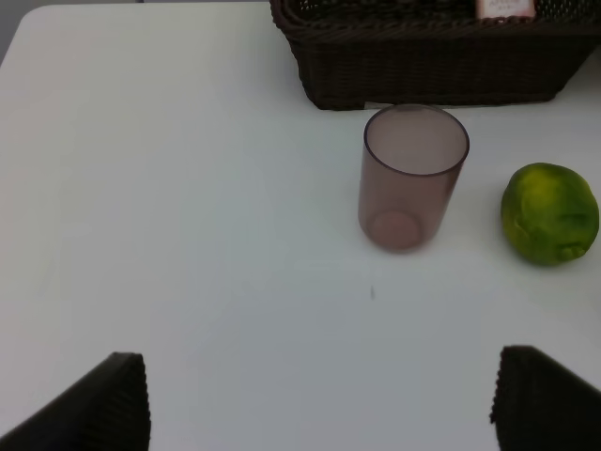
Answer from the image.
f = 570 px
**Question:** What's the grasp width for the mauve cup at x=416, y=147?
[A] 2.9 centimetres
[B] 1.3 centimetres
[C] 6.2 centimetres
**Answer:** C

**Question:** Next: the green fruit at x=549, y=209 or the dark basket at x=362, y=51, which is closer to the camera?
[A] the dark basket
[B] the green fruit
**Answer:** B

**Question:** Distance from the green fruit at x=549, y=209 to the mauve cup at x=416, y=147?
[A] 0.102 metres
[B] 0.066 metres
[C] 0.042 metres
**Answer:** A

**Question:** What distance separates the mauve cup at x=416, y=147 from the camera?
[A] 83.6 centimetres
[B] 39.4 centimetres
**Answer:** B

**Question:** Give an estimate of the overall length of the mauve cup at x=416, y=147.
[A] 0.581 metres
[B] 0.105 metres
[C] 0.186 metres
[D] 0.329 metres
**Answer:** B

